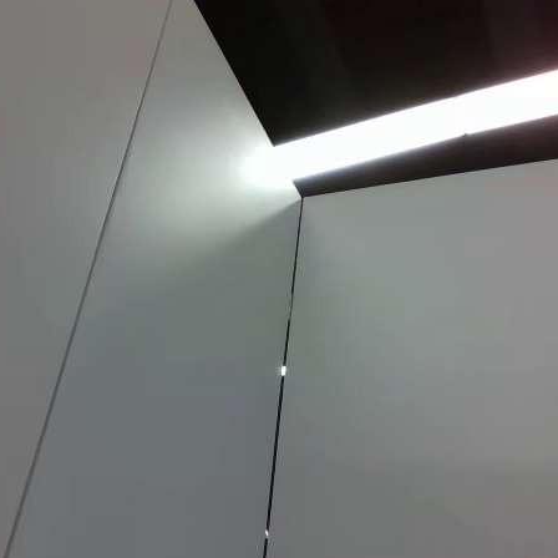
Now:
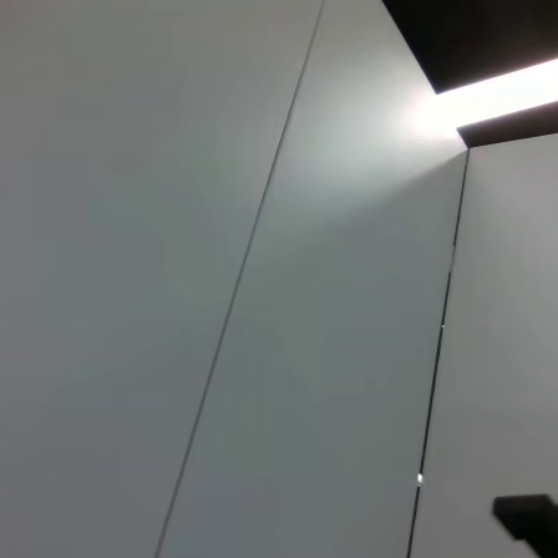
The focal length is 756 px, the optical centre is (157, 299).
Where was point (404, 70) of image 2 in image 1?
[240, 120]
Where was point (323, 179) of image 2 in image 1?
[164, 222]
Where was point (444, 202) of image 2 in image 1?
[282, 249]
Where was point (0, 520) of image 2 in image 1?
out of view
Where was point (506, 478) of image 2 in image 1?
[349, 532]
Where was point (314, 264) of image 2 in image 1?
[155, 312]
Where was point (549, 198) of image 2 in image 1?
[379, 247]
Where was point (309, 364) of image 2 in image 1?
[151, 421]
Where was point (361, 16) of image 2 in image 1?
[200, 58]
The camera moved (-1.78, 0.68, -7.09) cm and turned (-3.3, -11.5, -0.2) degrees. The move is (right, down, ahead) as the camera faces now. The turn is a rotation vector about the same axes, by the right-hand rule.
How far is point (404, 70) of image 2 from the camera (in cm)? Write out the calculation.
Match in image 1: (240, 120)
Lens distortion: small
With the camera's turn undone = (240, 120) rotated by (3.3, 11.5, 0.2) degrees = (403, 65)
Parallax in y = 65 - 70 = -5 px, too small to triangulate
Depth by eye ≈ 101.3 cm
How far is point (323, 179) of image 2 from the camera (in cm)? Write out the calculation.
Match in image 1: (164, 222)
Lens distortion: small
With the camera's turn undone = (164, 222) rotated by (3.3, 11.5, 0.2) degrees = (319, 176)
Parallax in x = 319 - 323 = -4 px, too small to triangulate
Depth by eye ≈ 80.8 cm
